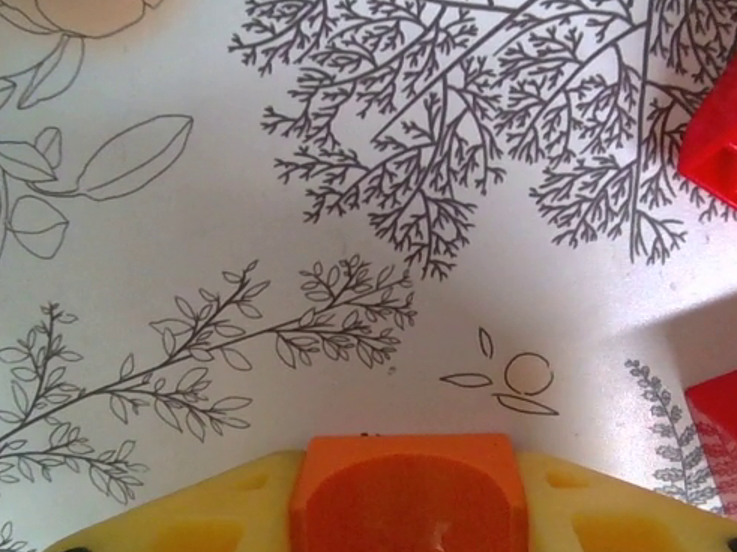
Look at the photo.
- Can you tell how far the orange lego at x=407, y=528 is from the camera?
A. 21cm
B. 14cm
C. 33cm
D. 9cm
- D
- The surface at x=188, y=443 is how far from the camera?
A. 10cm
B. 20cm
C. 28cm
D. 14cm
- A
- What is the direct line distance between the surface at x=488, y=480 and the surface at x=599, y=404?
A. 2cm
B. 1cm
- A
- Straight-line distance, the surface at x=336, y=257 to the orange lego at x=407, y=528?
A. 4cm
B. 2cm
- A
